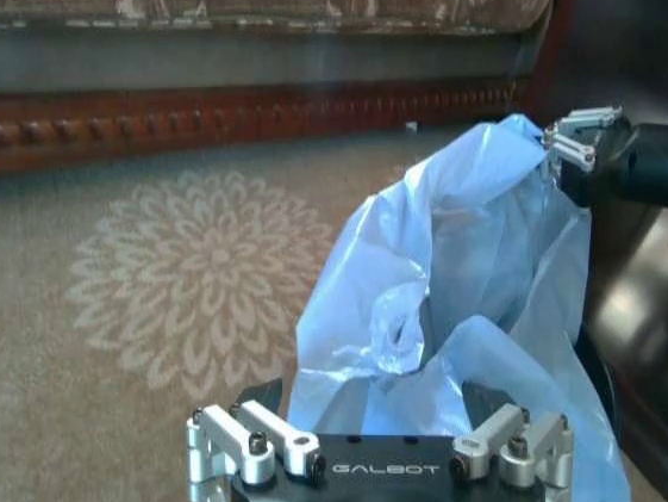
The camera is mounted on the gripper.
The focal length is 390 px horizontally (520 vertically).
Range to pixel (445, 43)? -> 96.0 cm
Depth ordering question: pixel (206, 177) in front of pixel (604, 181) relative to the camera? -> no
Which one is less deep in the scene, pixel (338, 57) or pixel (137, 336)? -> pixel (137, 336)
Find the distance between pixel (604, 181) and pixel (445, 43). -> 73.7 cm
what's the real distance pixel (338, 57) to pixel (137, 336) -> 56.2 cm
